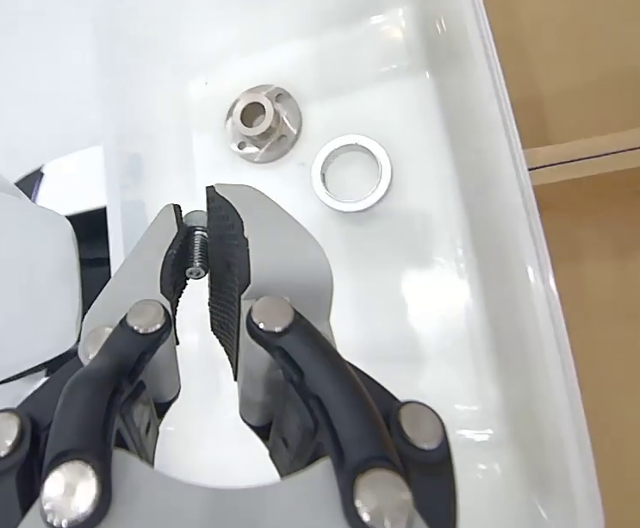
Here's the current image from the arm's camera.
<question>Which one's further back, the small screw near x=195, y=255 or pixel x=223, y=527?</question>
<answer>Ranking the small screw near x=195, y=255 and pixel x=223, y=527 by depth, the farther comes out as the small screw near x=195, y=255.</answer>
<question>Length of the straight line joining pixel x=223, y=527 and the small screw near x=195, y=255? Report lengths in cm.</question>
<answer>In the real scene, pixel x=223, y=527 and the small screw near x=195, y=255 are separated by 7.8 centimetres, point to point.</answer>
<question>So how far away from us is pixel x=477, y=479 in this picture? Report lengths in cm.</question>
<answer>Looking through the camera, pixel x=477, y=479 is about 25.6 centimetres away.</answer>
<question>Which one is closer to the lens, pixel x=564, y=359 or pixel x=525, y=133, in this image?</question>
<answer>Of the two, pixel x=564, y=359 and pixel x=525, y=133, the one nearest the camera is pixel x=564, y=359.</answer>
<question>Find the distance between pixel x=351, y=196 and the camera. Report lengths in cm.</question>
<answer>The depth of pixel x=351, y=196 is 27.6 centimetres.</answer>
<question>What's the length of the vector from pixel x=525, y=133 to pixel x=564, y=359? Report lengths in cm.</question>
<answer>In the real scene, pixel x=525, y=133 and pixel x=564, y=359 are separated by 14.4 centimetres, point to point.</answer>
